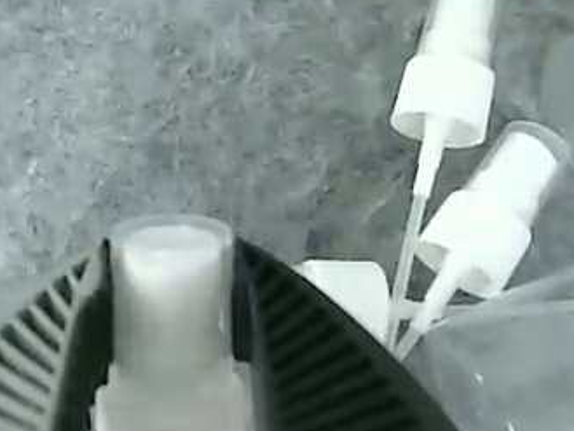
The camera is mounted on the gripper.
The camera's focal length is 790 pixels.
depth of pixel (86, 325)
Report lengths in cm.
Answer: 11.3cm.
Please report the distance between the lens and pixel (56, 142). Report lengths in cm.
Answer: 18.9cm.
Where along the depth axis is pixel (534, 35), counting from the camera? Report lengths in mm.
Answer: 204mm.
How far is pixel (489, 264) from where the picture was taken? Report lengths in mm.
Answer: 177mm.
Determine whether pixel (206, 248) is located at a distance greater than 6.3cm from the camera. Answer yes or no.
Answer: Yes.
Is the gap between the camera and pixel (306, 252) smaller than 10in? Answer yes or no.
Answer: Yes.
